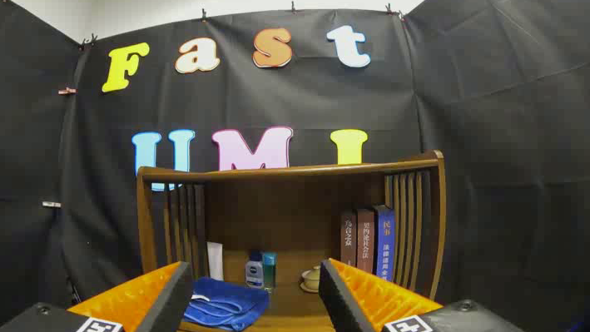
| farther from viewpoint the spot at pixel column 460, row 219 vs the countertop @ column 301, row 317 | the spot at pixel column 460, row 219 |
| farther from viewpoint the spot at pixel column 330, row 52 vs the spot at pixel column 111, row 190 | the spot at pixel column 330, row 52 |
| the spot at pixel column 330, row 61 camera distance | 1.197 metres |
